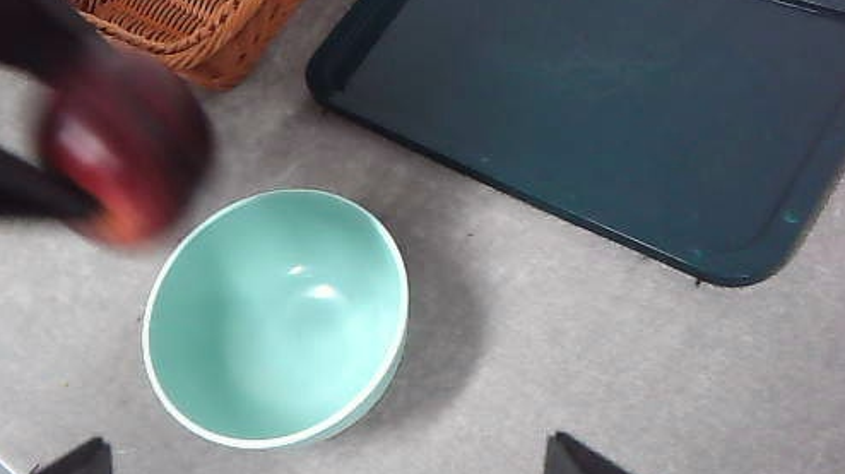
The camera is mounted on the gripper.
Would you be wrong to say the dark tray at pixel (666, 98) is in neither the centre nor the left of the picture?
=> no
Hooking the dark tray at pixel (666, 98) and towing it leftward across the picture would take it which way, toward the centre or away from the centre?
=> toward the centre
